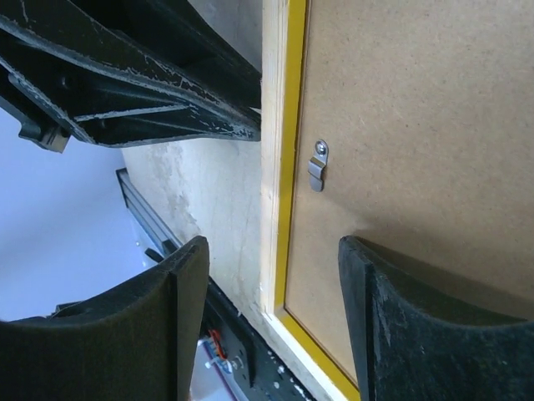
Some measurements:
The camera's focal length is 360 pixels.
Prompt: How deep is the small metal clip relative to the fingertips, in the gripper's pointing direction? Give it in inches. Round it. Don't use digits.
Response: one inch

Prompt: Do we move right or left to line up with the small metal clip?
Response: right

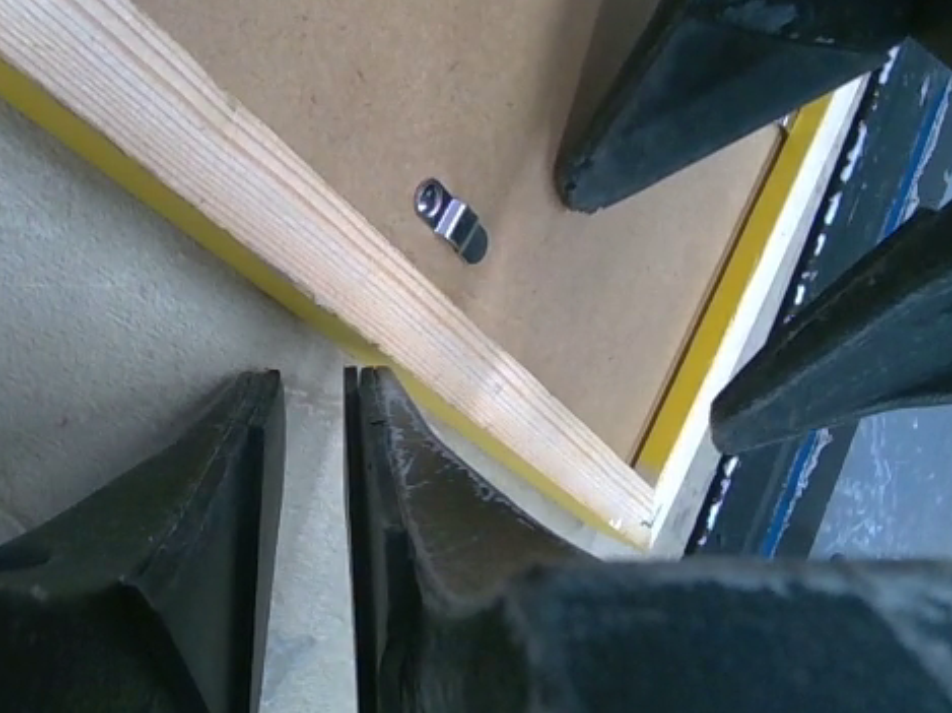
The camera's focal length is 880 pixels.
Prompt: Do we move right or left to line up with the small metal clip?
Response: right

